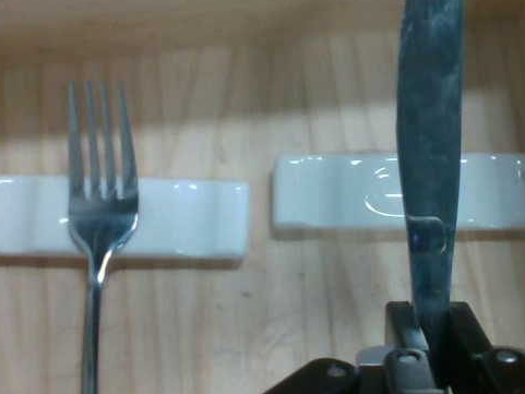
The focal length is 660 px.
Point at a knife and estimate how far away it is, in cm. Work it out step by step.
Location: (428, 144)
Opposite edges: (399, 167), (459, 168)
Span in the image = √((459 - 399)² + (168 - 167)²) = 60 px
True span ≈ 1.5 cm
Depth = focal length × true span / span in the image = 660 × 1.5 / 60 = 16.5 cm
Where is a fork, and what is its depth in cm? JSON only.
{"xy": [102, 222], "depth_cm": 27.9}
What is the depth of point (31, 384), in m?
0.274
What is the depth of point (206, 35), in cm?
30.1
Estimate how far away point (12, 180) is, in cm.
28.6
